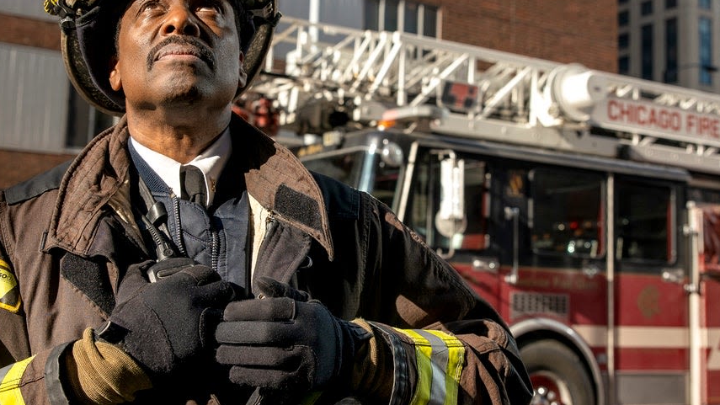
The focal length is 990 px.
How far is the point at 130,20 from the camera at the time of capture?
2.03 metres

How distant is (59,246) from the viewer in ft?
5.70

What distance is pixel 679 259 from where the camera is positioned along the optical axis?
835 cm

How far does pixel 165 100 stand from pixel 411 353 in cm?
67

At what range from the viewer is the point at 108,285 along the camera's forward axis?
174 cm

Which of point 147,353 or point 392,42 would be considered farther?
point 392,42

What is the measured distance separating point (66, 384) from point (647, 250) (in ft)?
23.7

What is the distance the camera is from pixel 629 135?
9592mm

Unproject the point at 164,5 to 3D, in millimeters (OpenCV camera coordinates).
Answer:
(-397, -401, 2002)

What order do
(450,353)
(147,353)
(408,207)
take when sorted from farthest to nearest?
1. (408,207)
2. (450,353)
3. (147,353)

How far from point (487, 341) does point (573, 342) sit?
5.60m

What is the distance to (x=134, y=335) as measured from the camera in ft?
4.96

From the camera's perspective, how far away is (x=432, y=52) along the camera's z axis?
9.88 meters

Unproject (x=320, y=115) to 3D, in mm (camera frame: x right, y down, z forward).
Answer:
(-307, -672, 7663)

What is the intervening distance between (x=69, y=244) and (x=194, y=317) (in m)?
0.36

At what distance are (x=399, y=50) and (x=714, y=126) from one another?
3318 millimetres

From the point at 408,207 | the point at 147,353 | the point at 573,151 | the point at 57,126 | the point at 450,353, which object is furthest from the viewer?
the point at 57,126

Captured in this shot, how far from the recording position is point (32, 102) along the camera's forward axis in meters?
19.1

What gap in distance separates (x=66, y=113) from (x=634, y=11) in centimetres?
5305

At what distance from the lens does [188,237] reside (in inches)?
74.5

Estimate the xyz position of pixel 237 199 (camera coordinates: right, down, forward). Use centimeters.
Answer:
(-25, -1, 200)

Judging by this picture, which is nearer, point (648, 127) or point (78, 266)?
point (78, 266)
